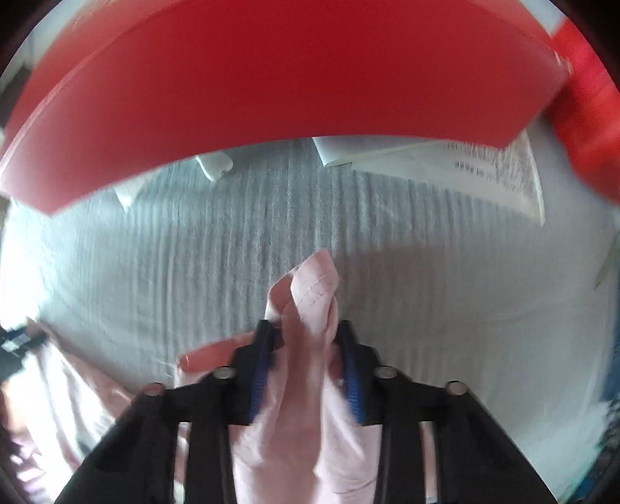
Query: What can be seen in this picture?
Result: A black gripper pinches a piece of pink cloth above a ribbed grey surface, with a large curved red object across the top and a white printed tag or paper partly beneath it.
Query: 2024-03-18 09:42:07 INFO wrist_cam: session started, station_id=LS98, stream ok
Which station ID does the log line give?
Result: LS98
Query: How much distance lies between the point at pixel column 426, row 290 and the spot at pixel column 364, row 205, point to point?
Result: As the crow flies, the point at pixel column 426, row 290 to the spot at pixel column 364, row 205 is 5.4 cm.
Query: If I'm looking through this camera, how far away is the point at pixel column 426, row 290?
Result: The depth of the point at pixel column 426, row 290 is 11.0 cm.
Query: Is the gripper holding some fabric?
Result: Yes, a piece of pink fabric is pinched between its jaws.
Query: How far into the scene is the spot at pixel column 372, row 206, counting from the camera?
Result: The range from the camera to the spot at pixel column 372, row 206 is 11.8 cm.
